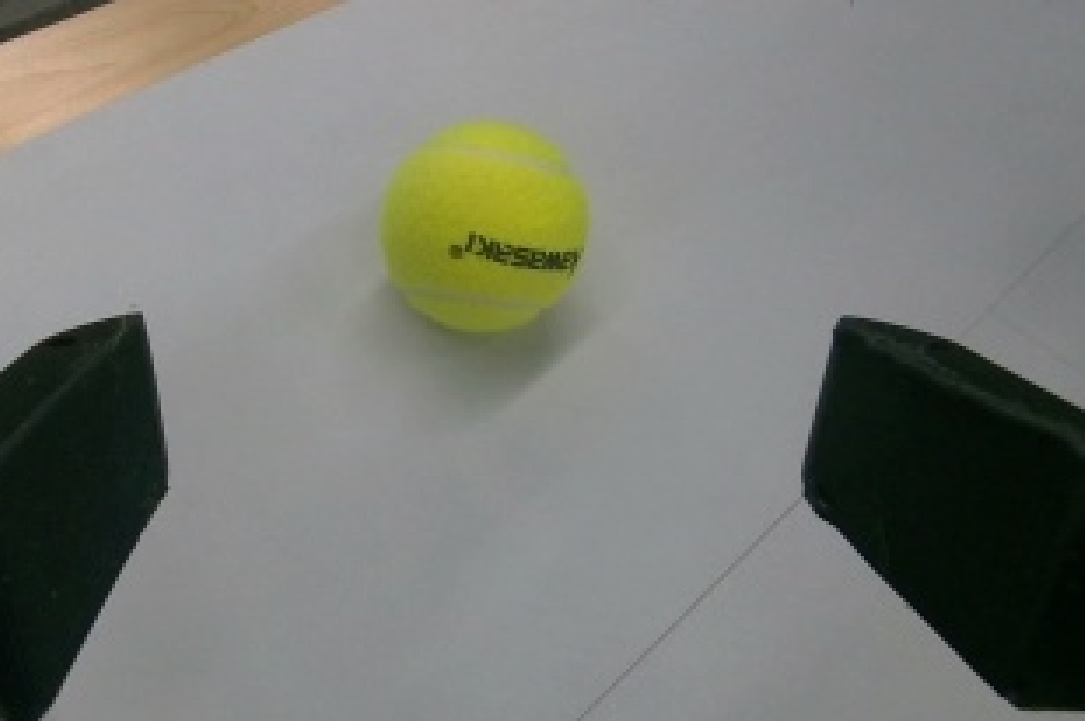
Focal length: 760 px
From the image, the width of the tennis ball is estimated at 63 millimetres.
